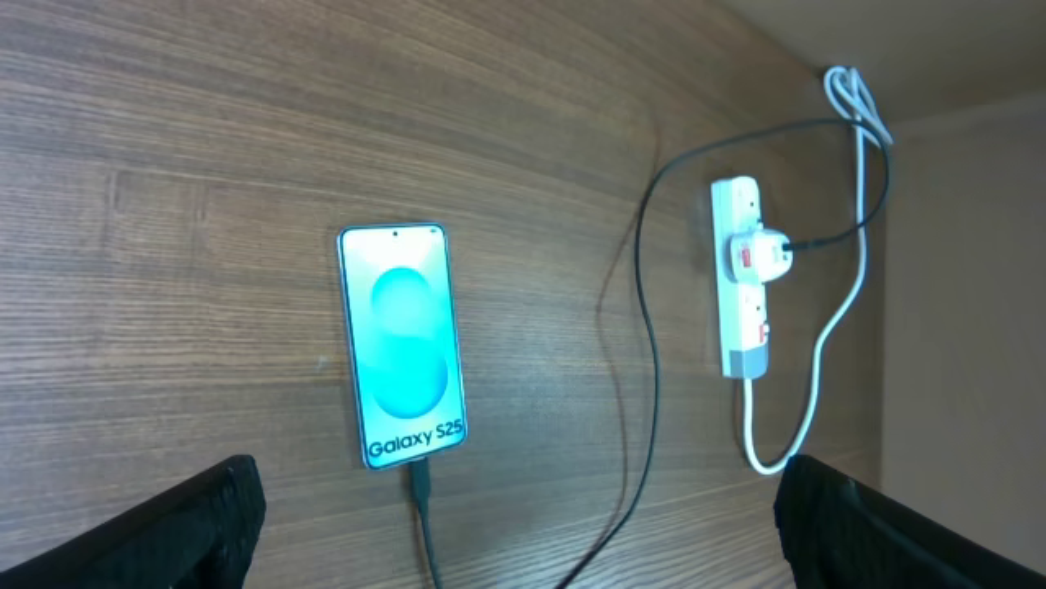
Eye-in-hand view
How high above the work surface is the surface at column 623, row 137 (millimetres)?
0 millimetres.
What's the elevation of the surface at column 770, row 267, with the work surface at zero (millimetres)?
57 millimetres.
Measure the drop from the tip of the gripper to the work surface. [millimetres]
241 millimetres.
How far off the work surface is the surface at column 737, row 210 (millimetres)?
24 millimetres.
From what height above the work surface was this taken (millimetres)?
319 millimetres.
